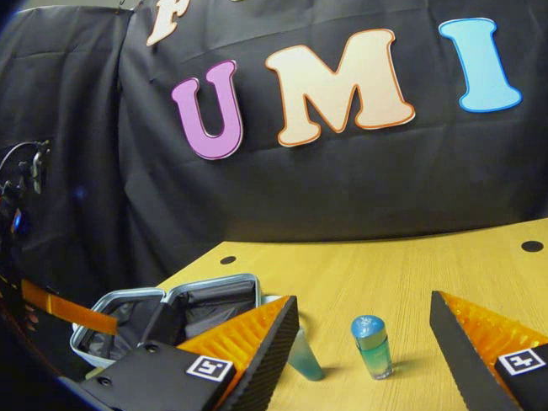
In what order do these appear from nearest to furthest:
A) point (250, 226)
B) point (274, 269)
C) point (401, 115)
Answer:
1. point (401, 115)
2. point (274, 269)
3. point (250, 226)

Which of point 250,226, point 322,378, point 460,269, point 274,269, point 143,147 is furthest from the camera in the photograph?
point 143,147

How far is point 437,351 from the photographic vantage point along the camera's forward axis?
1.008 ft

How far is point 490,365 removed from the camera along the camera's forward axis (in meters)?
0.06

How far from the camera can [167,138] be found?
1.00 m

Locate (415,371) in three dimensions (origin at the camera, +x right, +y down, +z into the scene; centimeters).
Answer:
(17.3, 28.4, 28.9)

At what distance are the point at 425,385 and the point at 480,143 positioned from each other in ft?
2.06

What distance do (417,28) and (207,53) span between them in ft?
2.27

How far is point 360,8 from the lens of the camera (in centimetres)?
56.2

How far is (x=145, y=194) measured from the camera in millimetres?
1166

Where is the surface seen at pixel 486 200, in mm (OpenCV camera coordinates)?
(549, -3, 558)

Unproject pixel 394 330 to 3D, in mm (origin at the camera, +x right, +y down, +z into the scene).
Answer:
(185, 250, 392)

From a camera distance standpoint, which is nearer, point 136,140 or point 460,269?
point 460,269

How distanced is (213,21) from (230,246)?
937mm

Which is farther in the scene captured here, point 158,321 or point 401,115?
point 401,115

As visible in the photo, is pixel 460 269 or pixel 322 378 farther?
pixel 460 269

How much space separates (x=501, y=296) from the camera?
0.34 meters

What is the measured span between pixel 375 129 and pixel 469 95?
0.27 meters

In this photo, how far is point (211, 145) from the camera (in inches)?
34.43

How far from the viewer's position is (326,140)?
699 mm

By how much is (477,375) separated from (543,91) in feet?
2.64

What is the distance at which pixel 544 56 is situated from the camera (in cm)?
34.6

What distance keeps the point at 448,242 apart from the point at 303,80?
25.05 inches
